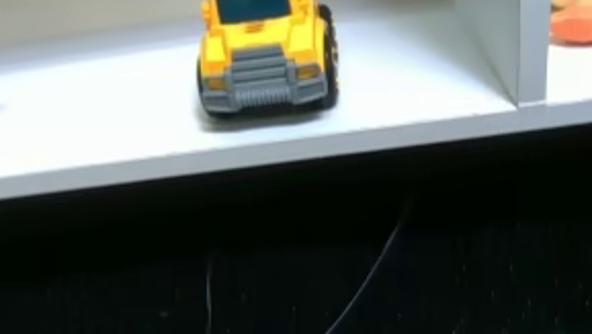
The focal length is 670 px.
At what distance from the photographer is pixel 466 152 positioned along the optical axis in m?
0.440

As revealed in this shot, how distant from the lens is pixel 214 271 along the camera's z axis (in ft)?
1.225

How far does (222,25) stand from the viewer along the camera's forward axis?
294 mm

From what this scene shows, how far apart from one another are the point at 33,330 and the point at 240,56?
19.0 cm

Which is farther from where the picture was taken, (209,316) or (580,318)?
(209,316)

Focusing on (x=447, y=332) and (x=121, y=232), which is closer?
(x=447, y=332)

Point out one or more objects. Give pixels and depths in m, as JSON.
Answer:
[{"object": "boxy yellow toy truck", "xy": [265, 25], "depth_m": 0.290}]

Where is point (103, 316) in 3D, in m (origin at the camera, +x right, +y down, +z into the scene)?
(-0.103, 0.080, 0.353)

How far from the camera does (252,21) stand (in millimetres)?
292

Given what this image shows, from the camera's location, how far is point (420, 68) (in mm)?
338

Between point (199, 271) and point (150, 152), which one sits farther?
point (199, 271)

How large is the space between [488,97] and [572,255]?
0.103 meters

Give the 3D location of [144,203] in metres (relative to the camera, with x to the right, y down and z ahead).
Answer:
(-0.102, 0.025, 0.449)

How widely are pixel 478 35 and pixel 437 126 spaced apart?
0.081m

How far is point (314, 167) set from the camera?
1.488 feet

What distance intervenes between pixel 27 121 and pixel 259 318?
0.533 feet

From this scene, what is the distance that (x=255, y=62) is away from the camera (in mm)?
287

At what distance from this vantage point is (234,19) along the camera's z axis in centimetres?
29.3
